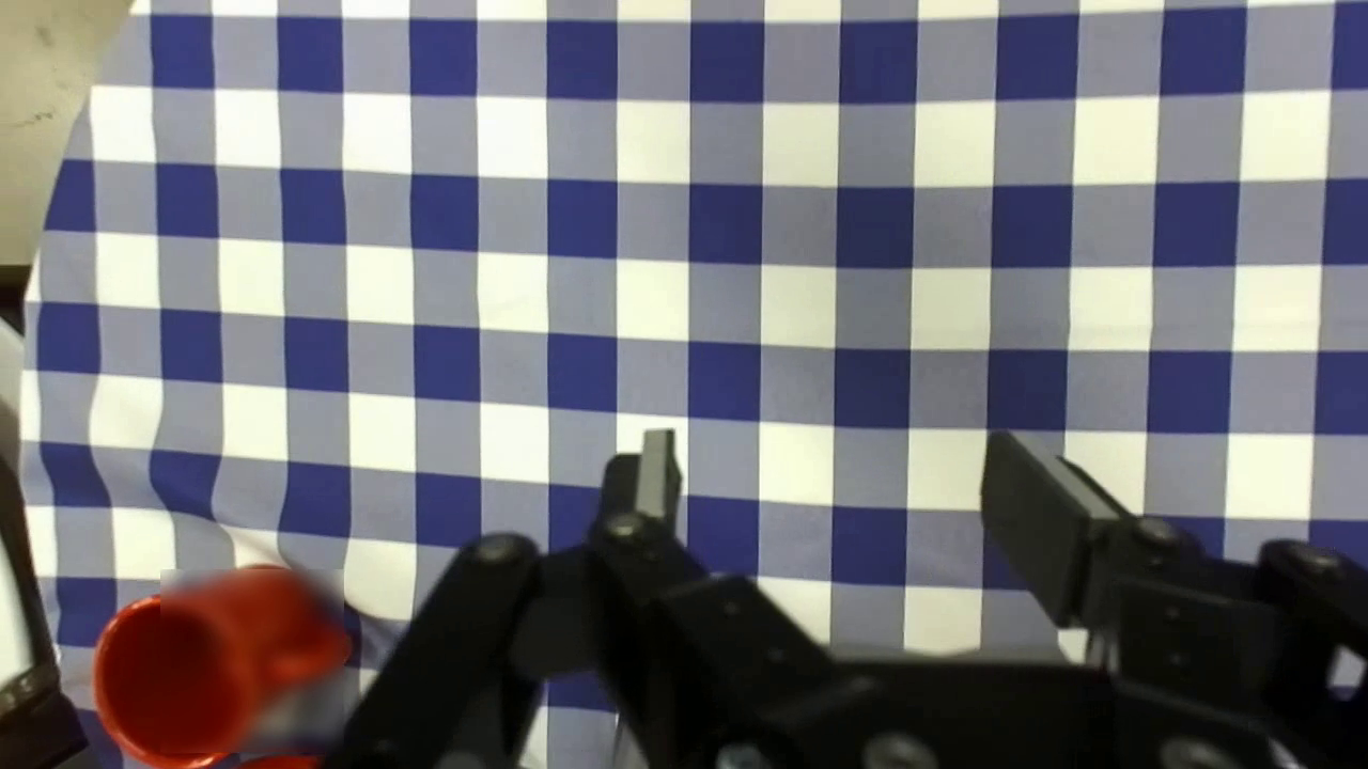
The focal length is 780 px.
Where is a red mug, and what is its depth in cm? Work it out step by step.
Location: (253, 649)
Endpoints: (160, 595), (254, 719)
Apparent span = sqrt((254 - 160)^2 + (719 - 595)^2) = 156 px
True span ≈ 8.0 cm
Depth = focal length * true span / apparent span = 780 * 8.0 / 156 = 40.0 cm
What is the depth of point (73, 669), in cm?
49.4
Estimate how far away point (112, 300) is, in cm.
47.4
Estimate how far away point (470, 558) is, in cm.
11.2
